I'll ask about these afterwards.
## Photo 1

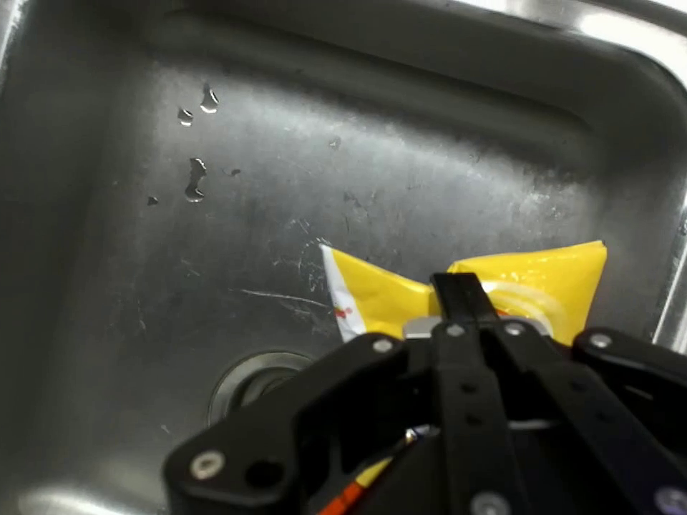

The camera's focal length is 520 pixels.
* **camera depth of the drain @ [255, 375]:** 15 inches
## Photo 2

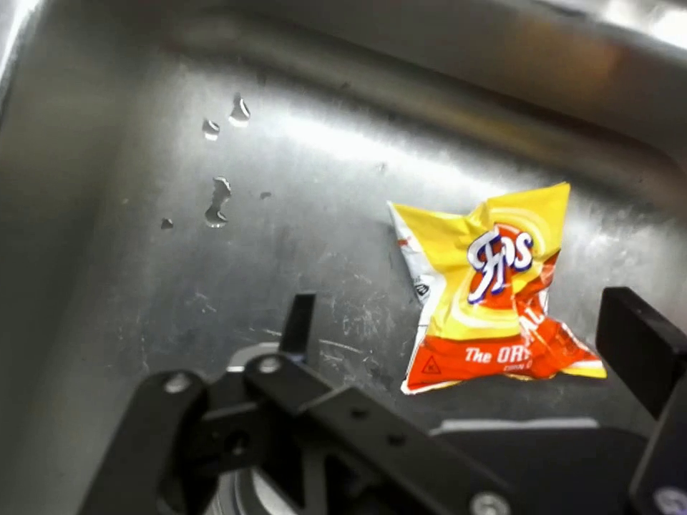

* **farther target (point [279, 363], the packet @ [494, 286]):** The packet @ [494, 286]
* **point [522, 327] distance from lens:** 12 inches
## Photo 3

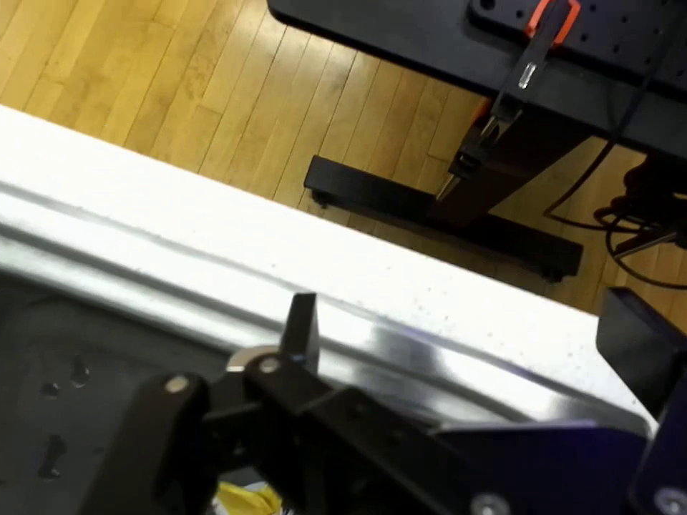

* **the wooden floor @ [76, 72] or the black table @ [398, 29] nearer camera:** The black table
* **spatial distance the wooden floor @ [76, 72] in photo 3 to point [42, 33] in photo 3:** 4 inches
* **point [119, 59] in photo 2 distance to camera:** 12 inches
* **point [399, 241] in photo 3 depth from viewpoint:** 42 inches
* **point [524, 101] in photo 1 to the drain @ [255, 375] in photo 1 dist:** 11 inches
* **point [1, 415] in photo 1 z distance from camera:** 15 inches
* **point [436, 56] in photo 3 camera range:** 14 inches
